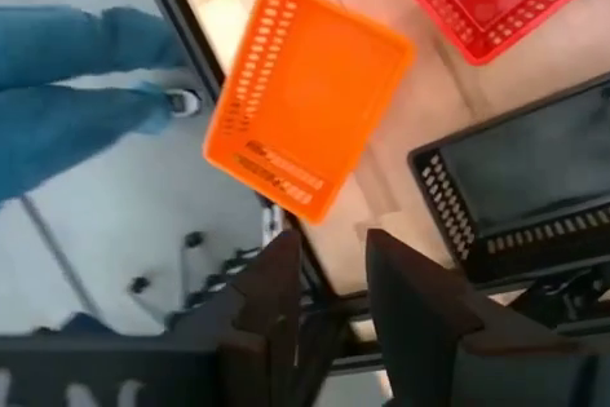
(1) Gripper pointing at the orange basket near column 322, row 62 with under 11 millimeters of offset from its axis? Yes or no?
Solution: No.
(2) What forward distance along the approach axis separates the fingertips from the orange basket near column 322, row 62?
Solution: 257 millimeters.
(3) Quick one: fingertip distance to the black basket near column 566, row 186?
Solution: 271 millimeters.
